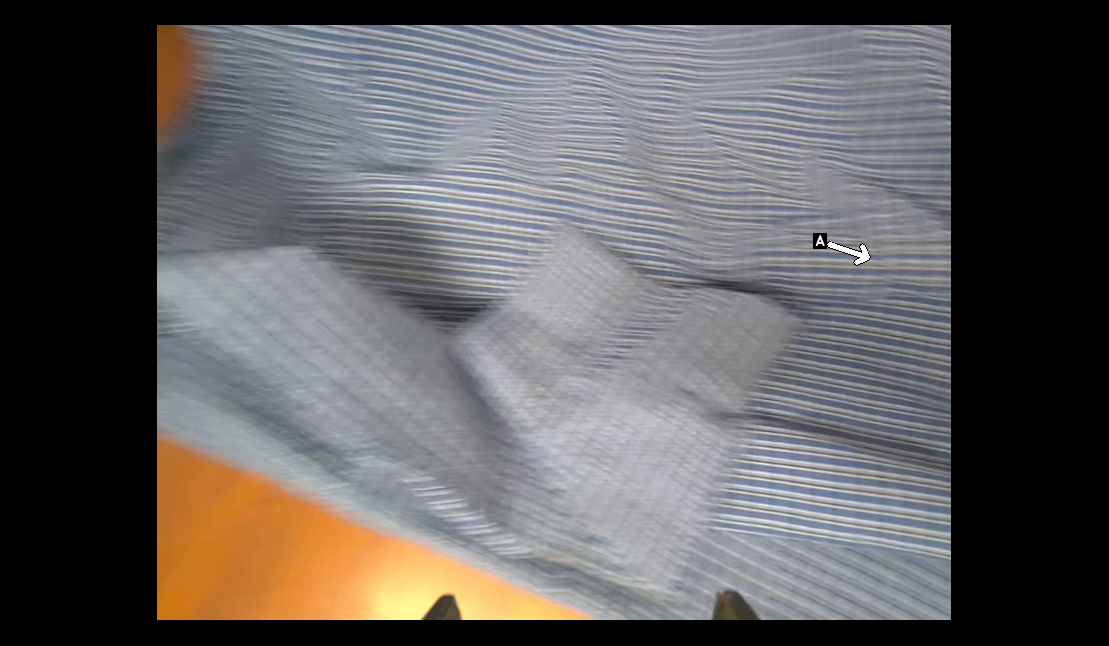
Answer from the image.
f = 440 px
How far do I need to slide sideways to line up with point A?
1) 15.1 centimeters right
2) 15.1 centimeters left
1
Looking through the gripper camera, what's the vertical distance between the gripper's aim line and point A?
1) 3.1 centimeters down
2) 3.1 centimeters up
2
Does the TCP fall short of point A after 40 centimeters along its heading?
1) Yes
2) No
2
